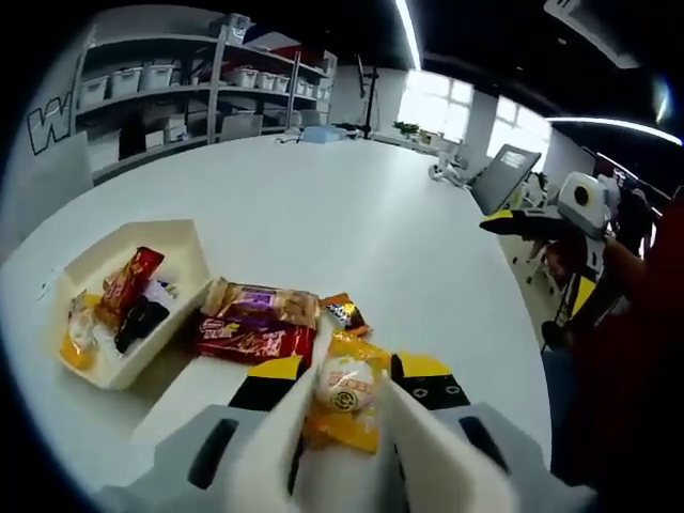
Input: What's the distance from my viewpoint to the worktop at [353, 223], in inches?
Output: Looks like 12.2 inches.
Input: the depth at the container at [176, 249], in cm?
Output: About 19.2 centimetres.
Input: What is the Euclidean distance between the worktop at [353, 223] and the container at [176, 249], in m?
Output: 0.228 metres
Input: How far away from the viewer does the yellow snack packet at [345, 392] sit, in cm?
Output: That's 10.5 centimetres.
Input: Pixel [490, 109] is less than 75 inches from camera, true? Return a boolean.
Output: false
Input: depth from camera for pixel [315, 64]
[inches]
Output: It's roughly 118.5 inches from the lens.
